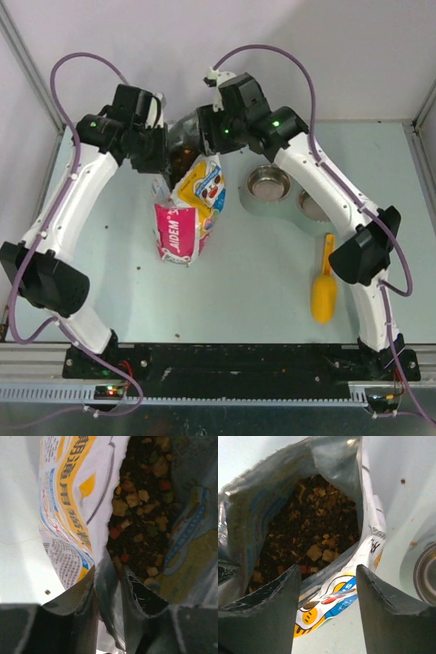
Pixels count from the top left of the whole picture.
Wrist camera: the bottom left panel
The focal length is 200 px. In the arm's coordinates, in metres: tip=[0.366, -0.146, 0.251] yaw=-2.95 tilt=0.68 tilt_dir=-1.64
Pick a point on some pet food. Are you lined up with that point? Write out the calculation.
Pet food: pixel (141, 513)
Where the gripper would land if lowered straight down: (85, 526)
Gap right in the picture ≈ 0.065 m
Gap up in the picture ≈ 0.033 m
Picture right, in the arm's axes = (cos(yaw), sin(yaw)) = (cos(-2.95), sin(-2.95)) = (-0.982, -0.190)
Picture up, in the arm's axes = (-sin(yaw), cos(yaw)) = (0.190, -0.982)
Move = gap right × picture right + gap up × picture up = 0.065 × (-0.982, -0.190) + 0.033 × (0.190, -0.982) = (-0.058, -0.045) m
Target = tip + move = (0.366, -0.146) + (-0.058, -0.045) = (0.308, -0.191) m
Length of the move = √((-0.058)² + (-0.045)²) = 0.073 m
Lined up (within 0.02 m)? 0.073 ≥ 0.02, so no
